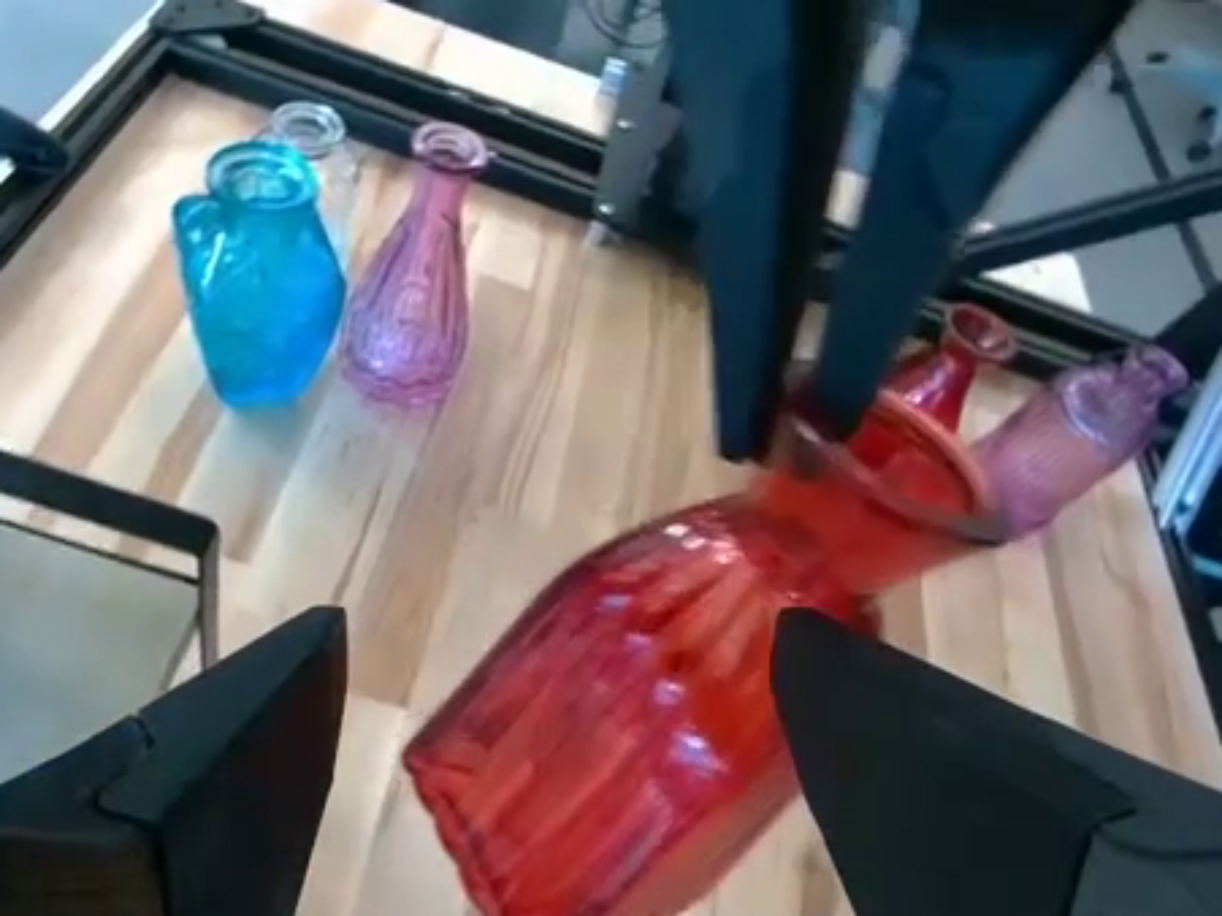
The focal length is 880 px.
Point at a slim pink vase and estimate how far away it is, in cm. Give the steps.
Location: (407, 315)
Endpoints: (391, 401), (447, 122)
Apparent size = √((447 - 391)² + (401 - 122)²) = 285 px
Actual size ≈ 14.5 cm
Distance from the camera = focal length · actual size / apparent size = 880 · 14.5 / 285 = 44.8 cm
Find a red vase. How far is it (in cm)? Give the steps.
Location: (600, 757)
Endpoints: (478, 904), (920, 416)
Apparent size = √((920 - 478)² + (904 - 416)²) = 658 px
Actual size ≈ 10.5 cm
Distance from the camera = focal length · actual size / apparent size = 880 · 10.5 / 658 = 14.0 cm
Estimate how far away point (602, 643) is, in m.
0.135
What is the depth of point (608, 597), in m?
0.136
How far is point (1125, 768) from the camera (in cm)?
6.7
